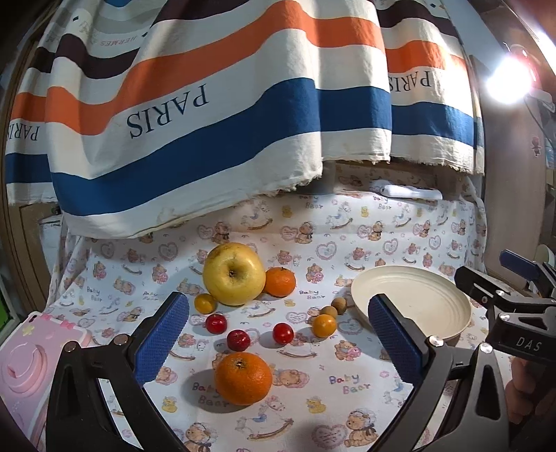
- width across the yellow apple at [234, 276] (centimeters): 8.0
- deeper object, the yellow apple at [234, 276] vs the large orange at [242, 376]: yellow apple
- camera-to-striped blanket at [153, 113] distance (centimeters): 22.4
